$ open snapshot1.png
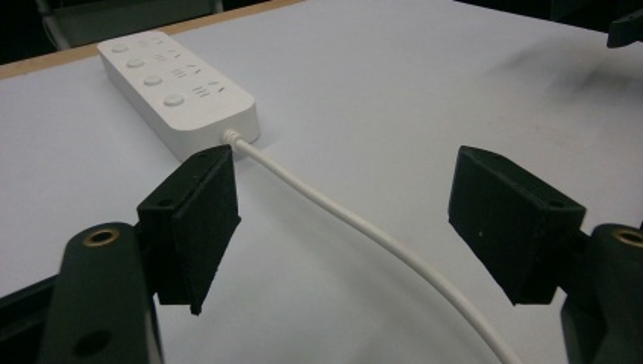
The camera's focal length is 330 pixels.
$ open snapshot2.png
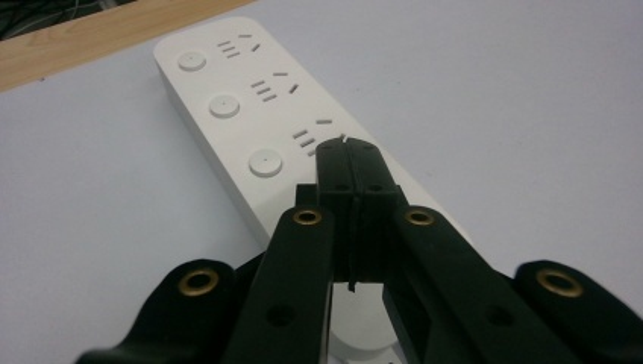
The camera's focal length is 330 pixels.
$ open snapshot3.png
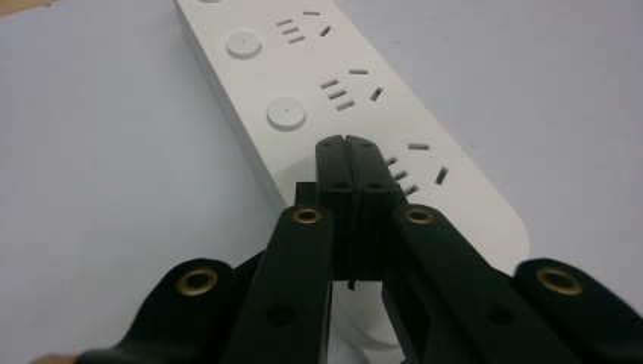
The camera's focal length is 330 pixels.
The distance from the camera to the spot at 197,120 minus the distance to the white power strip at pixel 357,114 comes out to 1.4 inches.
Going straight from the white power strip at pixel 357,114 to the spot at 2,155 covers 6.3 inches.
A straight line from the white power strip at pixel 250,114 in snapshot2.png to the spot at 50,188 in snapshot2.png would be 4.5 inches long.
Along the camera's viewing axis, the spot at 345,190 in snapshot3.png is 3.2 inches out.
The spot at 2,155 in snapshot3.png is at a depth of 5.8 inches.
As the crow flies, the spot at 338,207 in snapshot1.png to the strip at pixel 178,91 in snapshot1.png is 6.7 inches.
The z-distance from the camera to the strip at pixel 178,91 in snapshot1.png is 10.2 inches.
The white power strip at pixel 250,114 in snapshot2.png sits 6.4 inches from the camera.
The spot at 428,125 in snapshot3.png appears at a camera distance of 4.9 inches.
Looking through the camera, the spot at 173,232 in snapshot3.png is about 5.3 inches away.
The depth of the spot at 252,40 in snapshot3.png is 5.5 inches.
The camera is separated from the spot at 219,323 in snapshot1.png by 6.3 inches.
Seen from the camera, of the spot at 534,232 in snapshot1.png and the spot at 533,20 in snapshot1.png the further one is the spot at 533,20 in snapshot1.png.
